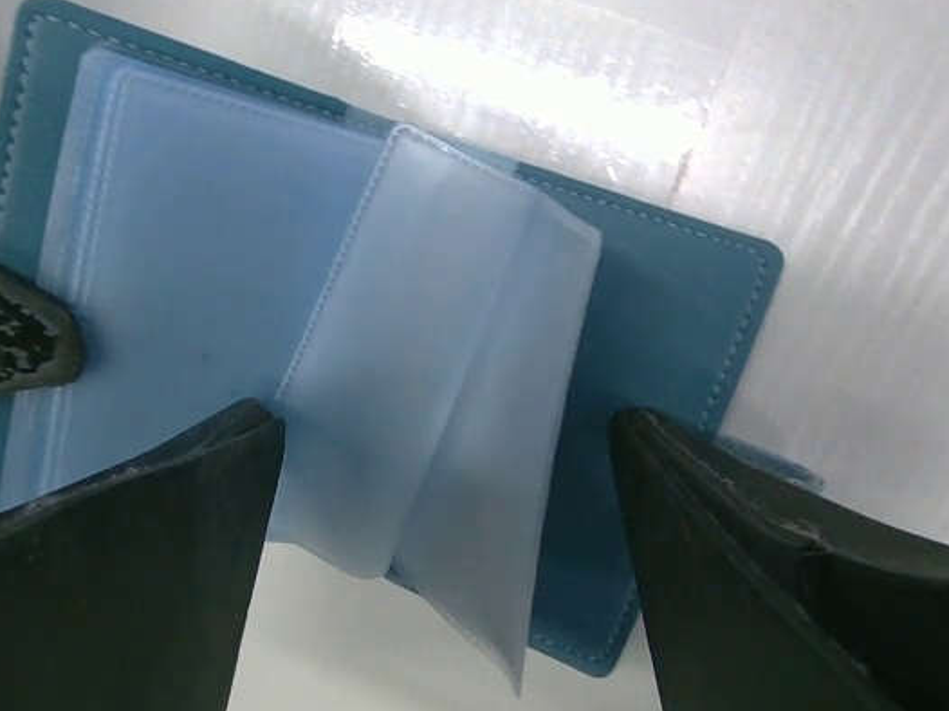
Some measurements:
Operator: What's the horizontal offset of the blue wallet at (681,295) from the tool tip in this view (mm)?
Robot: 48 millimetres to the right
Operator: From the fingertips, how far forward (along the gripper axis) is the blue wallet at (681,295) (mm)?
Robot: Approximately 17 millimetres
